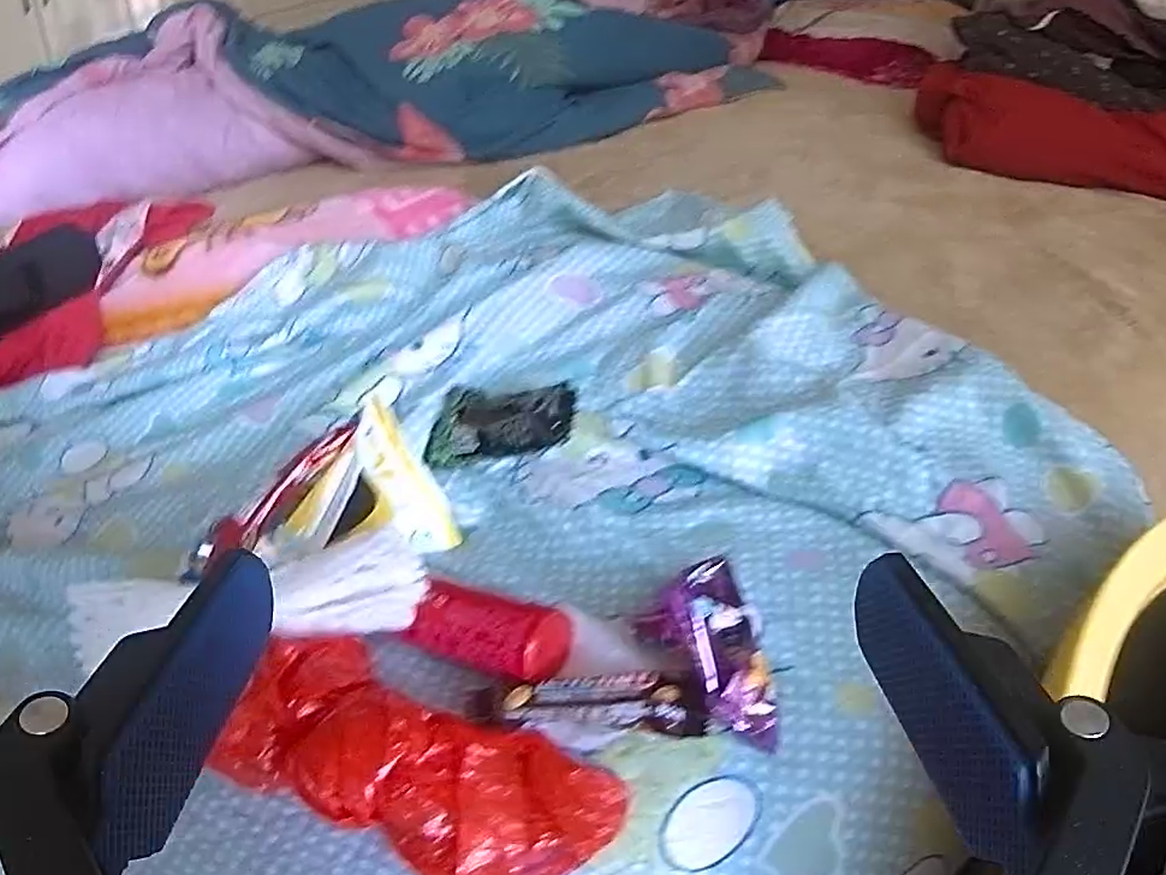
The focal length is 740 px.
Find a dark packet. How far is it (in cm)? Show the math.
Pixel: (504, 416)
Endpoints: (430, 430), (572, 422)
Size in the image = sqrt((572 - 430)**2 + (430 - 422)**2) = 142 px
True size ~ 7.7 cm
Depth = focal length * true size / size in the image = 740 * 7.7 / 142 = 40.1 cm
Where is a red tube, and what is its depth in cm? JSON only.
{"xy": [492, 631], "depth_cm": 24.6}
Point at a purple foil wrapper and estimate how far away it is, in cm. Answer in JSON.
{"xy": [719, 637], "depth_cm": 23.2}
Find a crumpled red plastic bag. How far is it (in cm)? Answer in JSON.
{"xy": [439, 771], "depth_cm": 19.6}
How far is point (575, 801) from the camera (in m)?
0.194
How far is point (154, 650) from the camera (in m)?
0.079
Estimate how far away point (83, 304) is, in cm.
53.9
